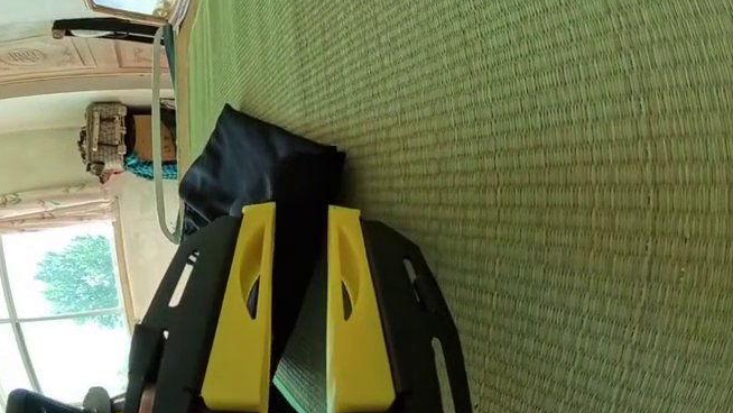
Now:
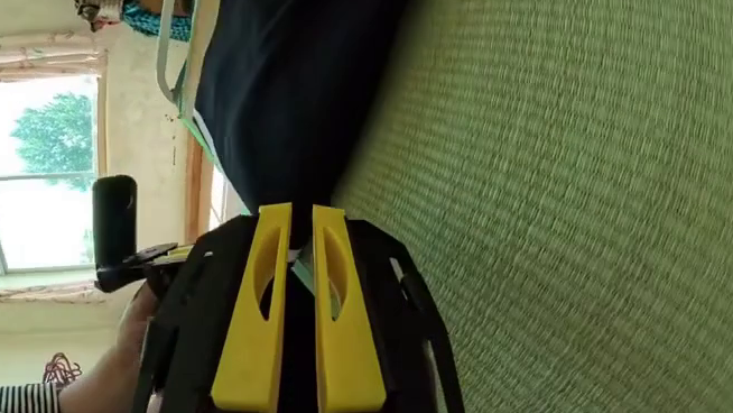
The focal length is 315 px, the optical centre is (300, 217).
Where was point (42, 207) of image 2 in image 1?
[73, 343]
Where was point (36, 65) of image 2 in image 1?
[55, 215]
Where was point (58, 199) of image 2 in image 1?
[88, 336]
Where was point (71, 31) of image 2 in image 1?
[82, 184]
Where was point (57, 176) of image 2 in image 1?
[85, 315]
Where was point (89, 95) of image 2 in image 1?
[105, 235]
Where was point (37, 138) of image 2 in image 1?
[60, 280]
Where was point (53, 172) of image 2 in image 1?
[79, 311]
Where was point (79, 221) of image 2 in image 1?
[110, 355]
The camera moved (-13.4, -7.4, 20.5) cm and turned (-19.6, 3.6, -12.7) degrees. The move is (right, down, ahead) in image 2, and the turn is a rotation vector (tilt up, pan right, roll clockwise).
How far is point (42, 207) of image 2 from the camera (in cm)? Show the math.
In image 1: (73, 343)
Lens distortion: too large to triangulate
Depth by eye ≈ 268.7 cm
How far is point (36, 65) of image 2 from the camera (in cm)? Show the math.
In image 1: (55, 215)
Lens distortion: too large to triangulate
Depth by eye ≈ 189.7 cm
